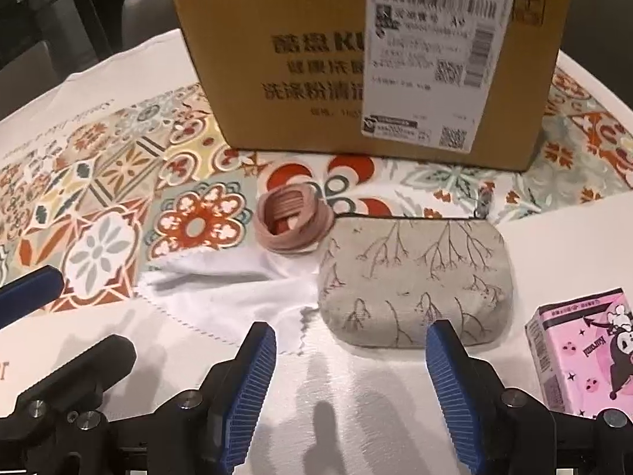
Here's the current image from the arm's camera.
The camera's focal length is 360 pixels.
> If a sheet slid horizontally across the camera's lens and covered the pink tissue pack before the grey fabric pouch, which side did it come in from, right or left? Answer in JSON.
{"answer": "right"}
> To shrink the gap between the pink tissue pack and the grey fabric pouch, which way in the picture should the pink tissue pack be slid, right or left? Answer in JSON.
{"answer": "left"}
